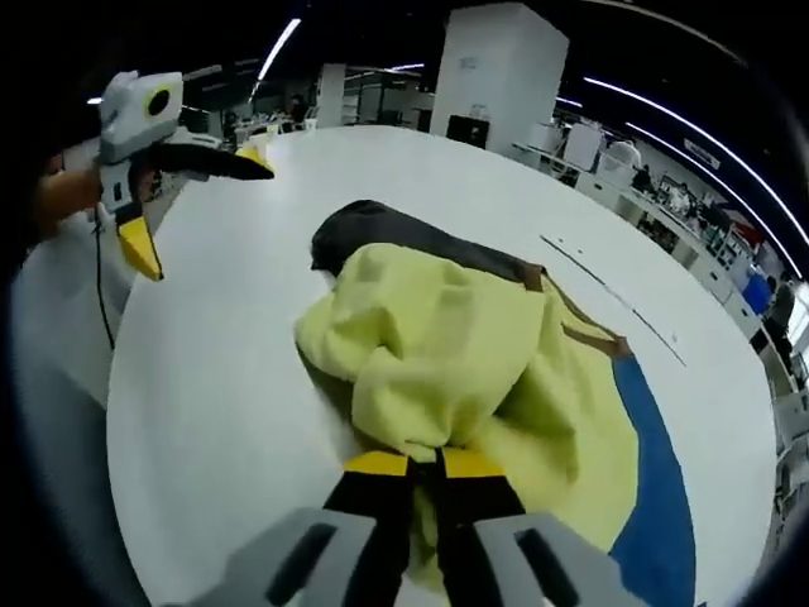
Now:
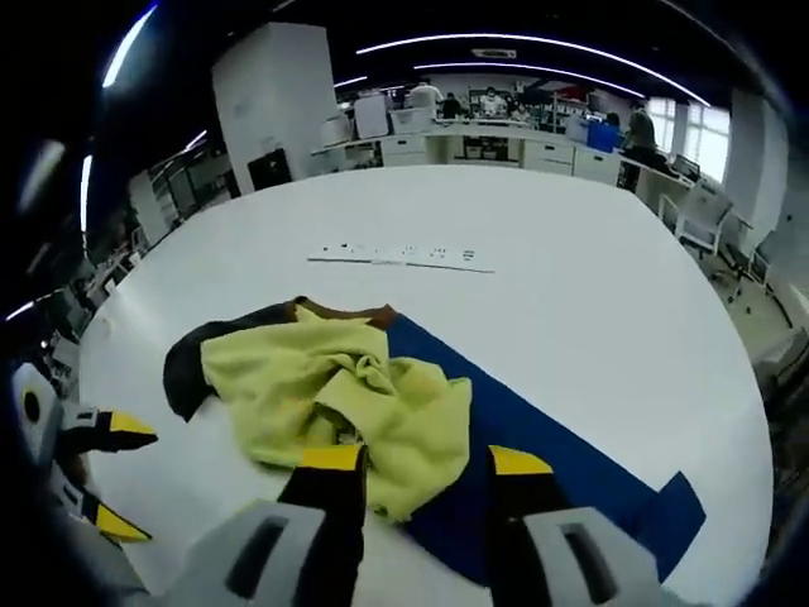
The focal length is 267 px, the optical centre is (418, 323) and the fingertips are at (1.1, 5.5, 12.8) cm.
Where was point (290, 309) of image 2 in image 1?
[532, 273]
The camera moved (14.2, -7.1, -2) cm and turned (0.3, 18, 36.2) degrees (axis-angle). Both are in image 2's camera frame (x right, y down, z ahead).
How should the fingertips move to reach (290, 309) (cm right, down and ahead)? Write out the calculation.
Match in image 1: (532, 273)
Lens distortion: too large to triangulate
Estimated depth ≈ 29.8 cm
Right of the camera ≈ -15.7 cm
Down from the camera ≈ -1.7 cm
Offset = (right, down, depth) − fingertips = (-15.7, -1.7, 29.8) − (1.1, 5.5, 12.8) = (-16.8, -7.2, 17.0) cm
Would closing now pinch that exact spot? no
